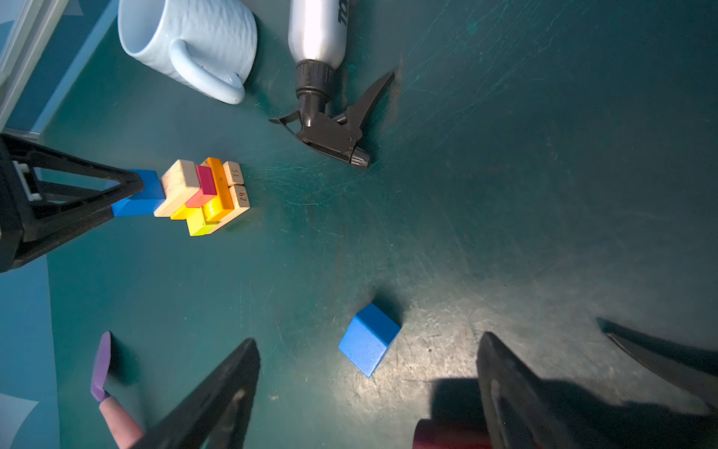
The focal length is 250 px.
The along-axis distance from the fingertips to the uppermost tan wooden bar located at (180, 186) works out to 16 centimeters.
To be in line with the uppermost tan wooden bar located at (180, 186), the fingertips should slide 17 centimeters left.
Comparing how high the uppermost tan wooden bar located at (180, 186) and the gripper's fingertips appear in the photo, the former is higher.
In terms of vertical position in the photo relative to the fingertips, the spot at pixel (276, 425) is further down.
